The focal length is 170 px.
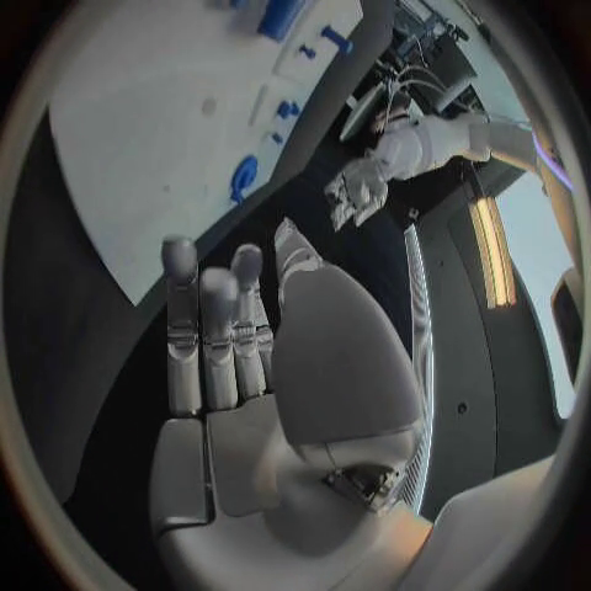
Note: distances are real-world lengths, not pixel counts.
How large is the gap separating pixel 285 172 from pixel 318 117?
0.609ft

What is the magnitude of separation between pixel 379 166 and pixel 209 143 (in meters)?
0.297

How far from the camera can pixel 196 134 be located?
11.7 centimetres

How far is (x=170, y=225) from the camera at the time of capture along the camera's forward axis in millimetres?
172

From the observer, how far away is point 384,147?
0.243m

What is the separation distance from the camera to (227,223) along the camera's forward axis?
13.91 inches

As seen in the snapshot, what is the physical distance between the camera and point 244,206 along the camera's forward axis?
38.1 cm

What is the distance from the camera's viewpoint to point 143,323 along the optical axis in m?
0.231

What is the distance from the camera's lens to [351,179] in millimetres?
292

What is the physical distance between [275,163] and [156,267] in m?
0.327

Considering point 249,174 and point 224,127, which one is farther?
point 249,174

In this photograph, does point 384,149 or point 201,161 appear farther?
point 384,149

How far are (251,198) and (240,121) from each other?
24.2cm

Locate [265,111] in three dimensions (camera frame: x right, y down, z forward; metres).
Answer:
(-0.036, -0.206, 0.178)

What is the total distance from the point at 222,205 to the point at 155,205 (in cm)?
15.6

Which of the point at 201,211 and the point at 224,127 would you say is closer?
the point at 224,127

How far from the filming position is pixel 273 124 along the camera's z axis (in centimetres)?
22.4

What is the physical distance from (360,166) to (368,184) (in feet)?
0.116

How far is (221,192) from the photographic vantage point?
0.239 metres

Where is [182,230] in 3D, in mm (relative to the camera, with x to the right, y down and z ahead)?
(-157, -75, 205)

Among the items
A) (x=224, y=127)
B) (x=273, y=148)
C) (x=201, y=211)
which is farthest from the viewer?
(x=273, y=148)

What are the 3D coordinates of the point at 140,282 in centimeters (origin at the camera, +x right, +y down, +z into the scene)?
(-20.3, -1.3, 17.1)

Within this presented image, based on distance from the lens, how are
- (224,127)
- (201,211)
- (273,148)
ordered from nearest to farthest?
(224,127) → (201,211) → (273,148)
